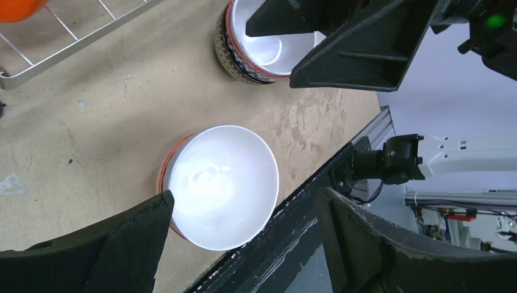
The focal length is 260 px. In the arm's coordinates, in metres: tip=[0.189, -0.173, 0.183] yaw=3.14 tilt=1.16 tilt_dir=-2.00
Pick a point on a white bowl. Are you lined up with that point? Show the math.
White bowl: pixel (221, 180)
Where the gripper would land if it went straight down: (137, 191)
Error right in the picture: about 0.084 m
Error up in the picture: about 0.014 m
Picture right, in the arm's axes = (cos(yaw), sin(yaw)) = (cos(3.14), sin(3.14)) = (-1.000, 0.002)
Picture up, in the arm's axes = (-sin(yaw), cos(yaw)) = (-0.002, -1.000)
Move = error right * picture right + error up * picture up = 0.084 * (-1.000, 0.002) + 0.014 * (-0.002, -1.000) = (-0.084, -0.014) m
Target = tip + move = (0.189, -0.173) + (-0.084, -0.014) = (0.105, -0.187) m
Distance to move = sqrt((-0.084)^2 + (-0.014)^2) = 0.085 m
Lined up (within 0.02 m)? 0.085 >= 0.02, so no
